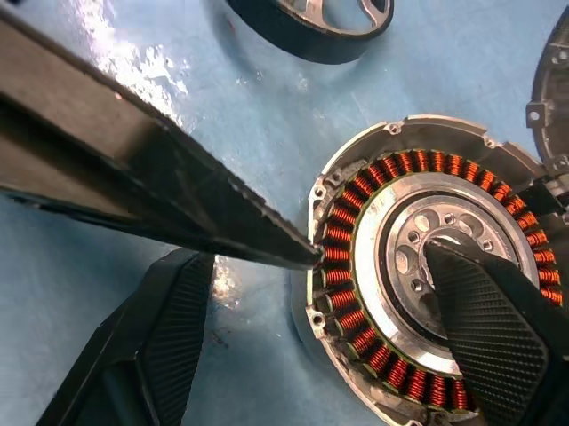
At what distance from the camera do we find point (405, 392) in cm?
9.4

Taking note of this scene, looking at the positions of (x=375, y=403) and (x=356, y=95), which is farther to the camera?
(x=356, y=95)

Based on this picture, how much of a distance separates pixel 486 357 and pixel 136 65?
145 millimetres

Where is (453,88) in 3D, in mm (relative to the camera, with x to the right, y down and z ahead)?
(84, -60, 167)

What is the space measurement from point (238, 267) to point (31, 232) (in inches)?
2.51

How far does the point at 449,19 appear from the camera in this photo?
0.596 ft

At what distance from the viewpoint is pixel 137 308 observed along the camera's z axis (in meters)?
0.065

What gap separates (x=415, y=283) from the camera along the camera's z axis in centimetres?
10.5

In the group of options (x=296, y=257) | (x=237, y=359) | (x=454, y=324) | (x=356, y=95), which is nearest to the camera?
(x=296, y=257)

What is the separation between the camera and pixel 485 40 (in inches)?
7.21

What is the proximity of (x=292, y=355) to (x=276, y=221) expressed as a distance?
0.068 m

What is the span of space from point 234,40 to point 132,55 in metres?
0.041

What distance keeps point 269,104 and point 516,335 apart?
11.2 cm

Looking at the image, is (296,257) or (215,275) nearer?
(296,257)

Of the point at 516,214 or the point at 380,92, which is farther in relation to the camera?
the point at 380,92

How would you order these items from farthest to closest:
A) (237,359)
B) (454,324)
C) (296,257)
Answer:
(237,359) > (454,324) > (296,257)

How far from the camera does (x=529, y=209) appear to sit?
0.392 feet

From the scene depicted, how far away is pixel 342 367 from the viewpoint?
9.3 cm

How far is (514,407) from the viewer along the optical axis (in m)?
0.066

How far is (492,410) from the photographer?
7.2cm

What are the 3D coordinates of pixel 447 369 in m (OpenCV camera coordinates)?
(0.047, 0.044, 0.097)

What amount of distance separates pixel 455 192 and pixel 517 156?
2.7 centimetres

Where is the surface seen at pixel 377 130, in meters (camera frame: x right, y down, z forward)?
(0.032, -0.027, 0.113)
